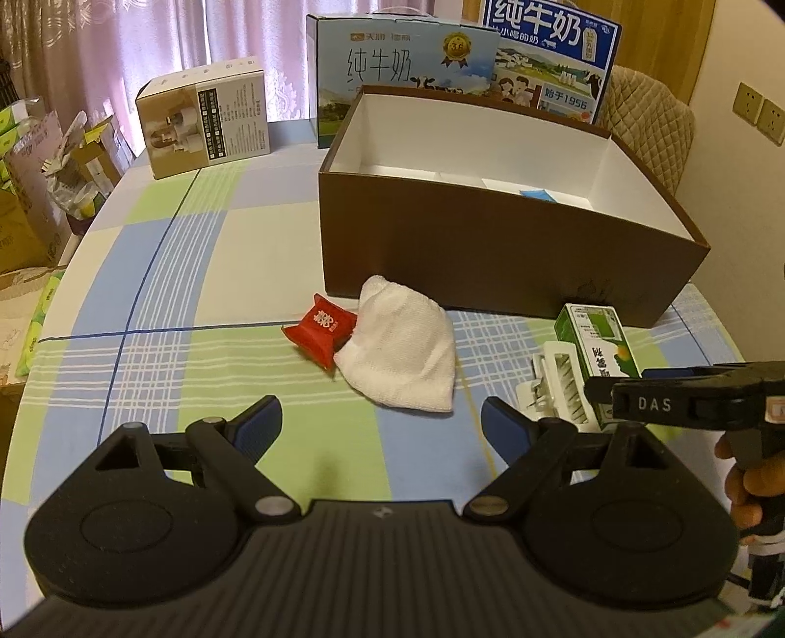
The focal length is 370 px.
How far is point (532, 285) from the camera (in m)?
0.28
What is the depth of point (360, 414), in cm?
24.5
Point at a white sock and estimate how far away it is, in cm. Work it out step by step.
Position in the image: (402, 353)
Edge pixels: (384, 404), (428, 298)
Size in pixels = sqrt((428 - 384)**2 + (404 - 298)**2) = 115 px
True size ~ 7.7 cm
Depth = focal length * true size / size in pixels = 370 * 7.7 / 115 = 24.8 cm
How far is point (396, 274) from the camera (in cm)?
28.6
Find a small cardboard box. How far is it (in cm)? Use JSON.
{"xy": [206, 118], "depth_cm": 39.9}
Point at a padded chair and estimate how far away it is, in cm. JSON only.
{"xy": [648, 123], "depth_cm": 58.4}
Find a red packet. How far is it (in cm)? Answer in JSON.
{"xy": [321, 329], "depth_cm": 26.3}
